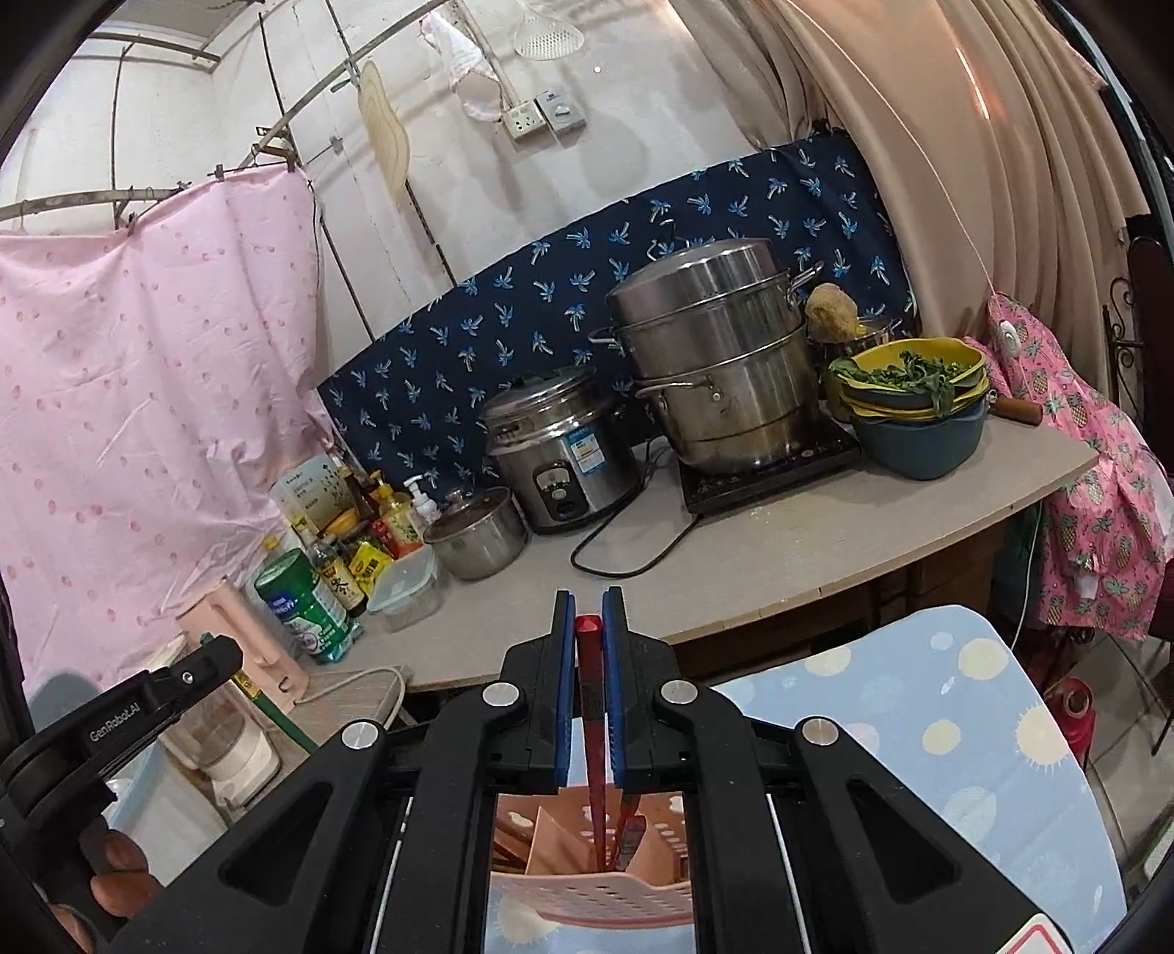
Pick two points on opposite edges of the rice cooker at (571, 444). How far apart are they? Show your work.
True span ≈ 22.2 cm
Edge pixels: (502, 476), (616, 424)
Apparent span = √((616 - 502)² + (476 - 424)²) = 125 px
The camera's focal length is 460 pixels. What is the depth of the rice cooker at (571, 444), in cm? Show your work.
Distance = focal length · true span / apparent span = 460 · 22.2 / 125 = 81.7 cm
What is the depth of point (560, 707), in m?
0.074
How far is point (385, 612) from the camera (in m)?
0.715
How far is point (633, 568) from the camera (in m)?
0.641
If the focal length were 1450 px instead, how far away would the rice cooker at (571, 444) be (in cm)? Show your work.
Distance = focal length · true span / apparent span = 1450 · 22.2 / 125 = 257.5 cm
